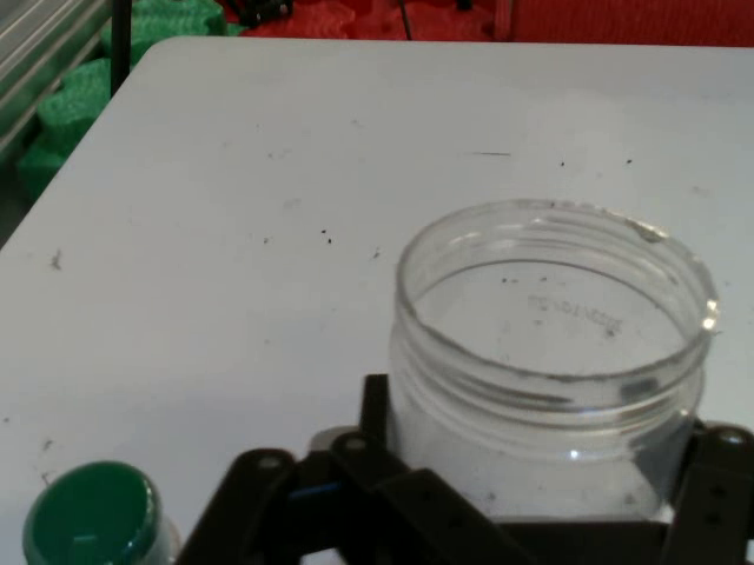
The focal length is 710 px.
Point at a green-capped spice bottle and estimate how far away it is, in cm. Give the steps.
Location: (92, 518)
Endpoints: (28, 512), (161, 512)
Apparent size = 161 - 28 = 133 px
Physical size ≈ 3.6 cm
Depth = focal length · physical size / apparent size = 710 · 3.6 / 133 = 19.2 cm
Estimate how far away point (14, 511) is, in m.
0.315
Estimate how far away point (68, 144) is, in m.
0.678
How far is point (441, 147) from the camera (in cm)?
51.1
